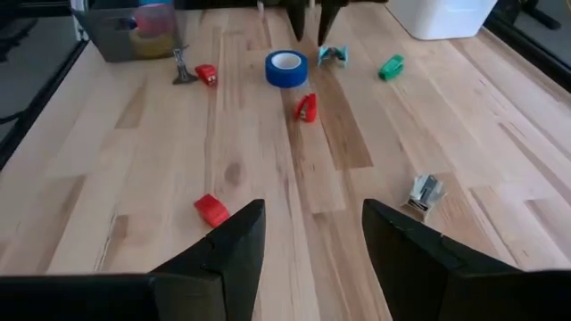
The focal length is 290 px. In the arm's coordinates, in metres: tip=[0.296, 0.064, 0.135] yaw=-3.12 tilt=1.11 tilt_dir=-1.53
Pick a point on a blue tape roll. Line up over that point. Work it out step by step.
Blue tape roll: at (286, 61)
Going straight down, the gripper lands at: (313, 318)
Gap right in the image: about -0.022 m
Gap up in the image: about 0.344 m
Image right, in the arm's axes = (cos(yaw), sin(yaw)) = (cos(-3.12), sin(-3.12)) = (-1.000, -0.022)
Image up, in the arm's axes = (-sin(yaw), cos(yaw)) = (0.022, -1.000)
Move = gap right * image right + gap up * image up = -0.022 * (-1.000, -0.022) + 0.344 * (0.022, -1.000) = (0.030, -0.344) m
New position = tip + move = (0.296, 0.064) + (0.030, -0.344) = (0.326, -0.280) m
Distance to move = sqrt(0.030^2 + (-0.344)^2) = 0.345 m
Lined up before moving (within 0.02 m)? 0.345 >= 0.02, so no
